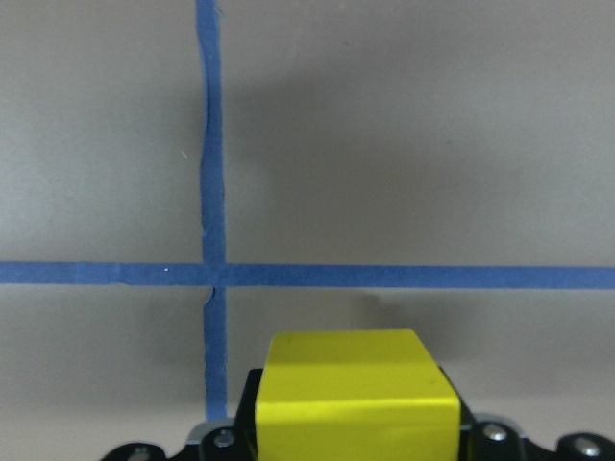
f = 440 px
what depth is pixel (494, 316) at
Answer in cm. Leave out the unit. 19
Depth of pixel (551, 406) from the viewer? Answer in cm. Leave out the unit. 20
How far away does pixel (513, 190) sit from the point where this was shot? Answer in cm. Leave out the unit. 18
